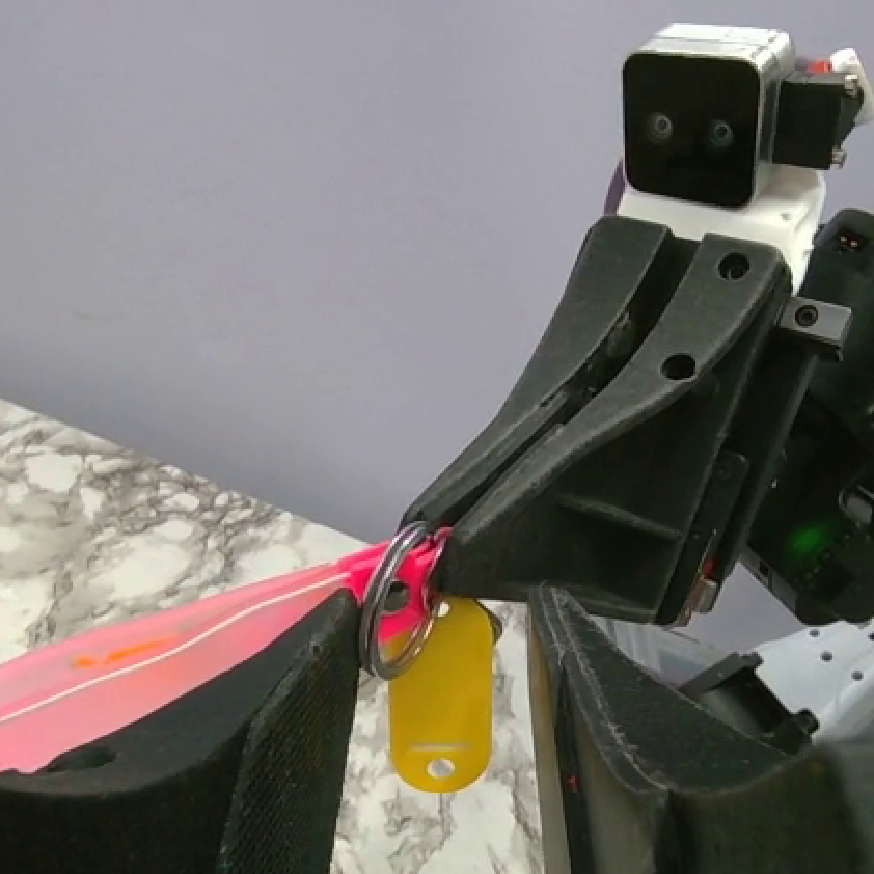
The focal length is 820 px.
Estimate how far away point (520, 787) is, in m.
0.534
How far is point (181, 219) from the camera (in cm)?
64.2
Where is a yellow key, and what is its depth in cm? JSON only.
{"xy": [441, 702], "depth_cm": 17.9}
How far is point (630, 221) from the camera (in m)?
0.222
